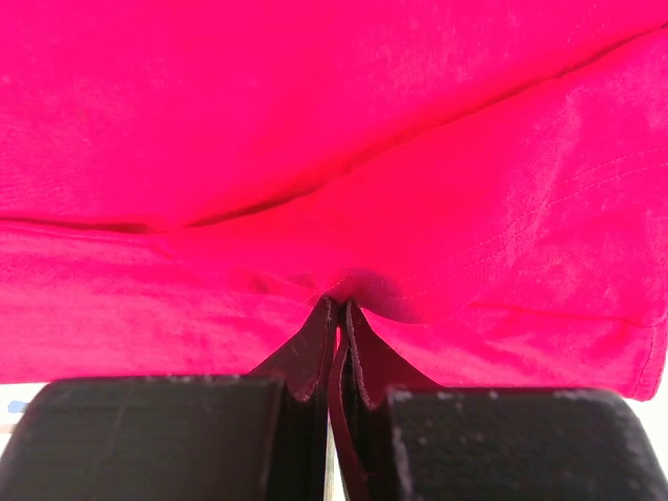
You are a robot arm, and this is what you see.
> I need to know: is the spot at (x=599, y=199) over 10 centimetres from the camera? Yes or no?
yes
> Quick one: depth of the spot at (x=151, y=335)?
20.4 centimetres
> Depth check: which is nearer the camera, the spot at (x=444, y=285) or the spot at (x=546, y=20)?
the spot at (x=546, y=20)
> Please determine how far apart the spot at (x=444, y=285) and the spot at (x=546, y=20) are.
9.7 centimetres
